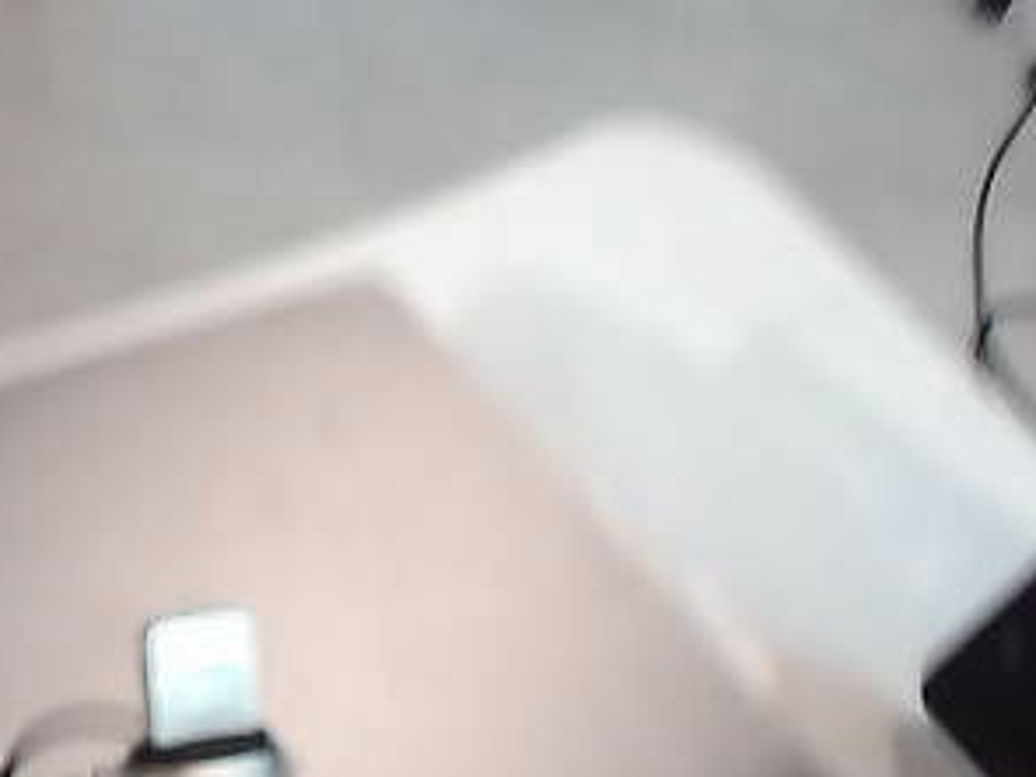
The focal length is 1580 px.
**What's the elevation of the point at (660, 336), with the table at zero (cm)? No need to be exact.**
It's 0 cm up.

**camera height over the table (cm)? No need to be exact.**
The camera is at 29 cm.

